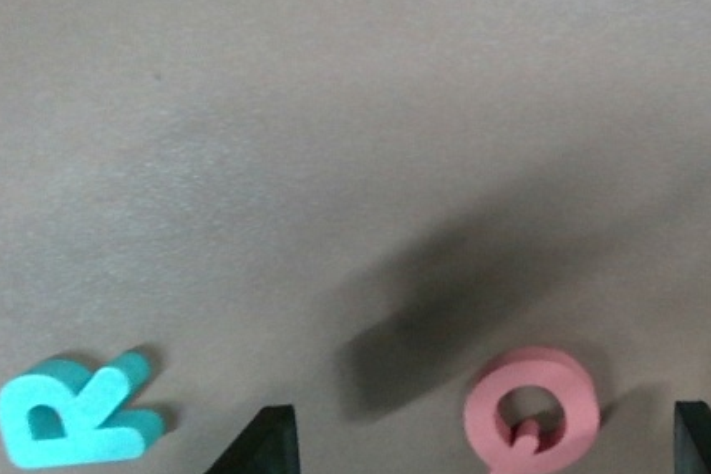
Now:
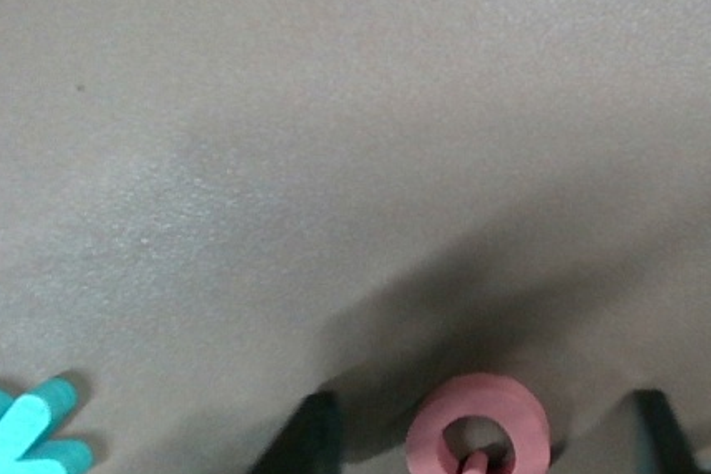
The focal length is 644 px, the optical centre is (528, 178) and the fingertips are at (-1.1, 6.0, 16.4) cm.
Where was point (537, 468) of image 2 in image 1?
[588, 431]
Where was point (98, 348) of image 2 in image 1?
[170, 324]
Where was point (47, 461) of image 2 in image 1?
[123, 429]
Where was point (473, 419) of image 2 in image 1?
[525, 389]
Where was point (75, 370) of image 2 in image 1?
[147, 344]
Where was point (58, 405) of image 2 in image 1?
[135, 376]
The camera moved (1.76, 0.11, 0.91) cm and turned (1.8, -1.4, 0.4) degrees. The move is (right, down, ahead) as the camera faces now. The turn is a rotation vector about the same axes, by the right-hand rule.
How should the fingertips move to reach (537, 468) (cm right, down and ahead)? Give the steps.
Match in image 1: (588, 431)
Lens distortion: small
Without the rotation = (588, 431) rotated by (-1.8, 1.4, -0.4) degrees = (607, 455)
Disparity in x = 607 − 537 = 70 px
Pixels from centre = 607 − 528 = 79 px
Depth = (focal length × move right − pixels from centre × move ahead) ÷ disparity = (644 × 1.76 − 79 × 0.91) ÷ 70 = (1133.44 − 71.89) ÷ 70 = 1061.55 ÷ 70 = 15.2 cm
Right of the camera = (x − centre x) × depth ÷ focal length = (537 − 528) × 15.2 ÷ 644 = 0.2 cm
Down from the camera = (y − centre y) × depth ÷ focal length = (468 − 178) × 15.2 ÷ 644 = 6.8 cm
Offset = (right, down, depth) − fingertips = (0.2, 6.8, 15.2) − (-1.1, 6.0, 16.4) = (1.3, 0.8, -1.2) cm
Between the fingers? yes
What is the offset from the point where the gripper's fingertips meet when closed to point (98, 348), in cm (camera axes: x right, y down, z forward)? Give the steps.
Match in image 1: (170, 324)
Lens distortion: small
Without the rotation = (170, 324) rotated by (-1.8, 1.4, -0.4) degrees = (189, 346)
Disparity in x = 189 − 98 = 91 px
Pixels from centre = 189 − 528 = -339 px
Depth = (focal length × move right − pixels from centre × move ahead) ÷ disparity = (644 × 1.76 − (-339) × 0.91) ÷ 91 = (1133.44 − (-308.49)) ÷ 91 = 1441.93 ÷ 91 = 15.8 cm
Right of the camera ≈ -10.7 cm
Down from the camera ≈ 4.2 cm
Offset = (right, down, depth) − fingertips = (-10.7, 4.2, 15.8) − (-1.1, 6.0, 16.4) = (-9.6, -1.8, -0.6) cm
Between the fingers? no
